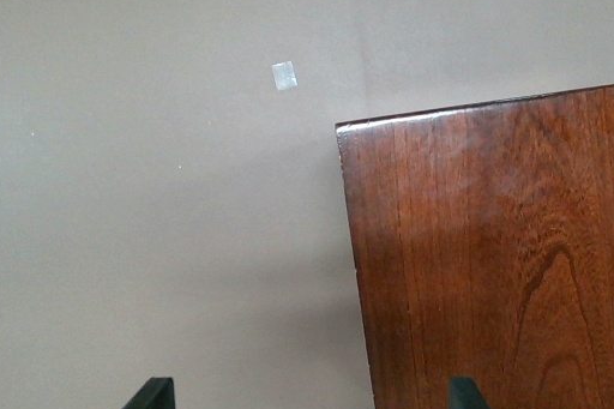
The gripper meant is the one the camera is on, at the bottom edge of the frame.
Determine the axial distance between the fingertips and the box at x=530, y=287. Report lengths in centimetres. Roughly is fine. 19 centimetres.
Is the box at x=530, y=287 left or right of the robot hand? Right.
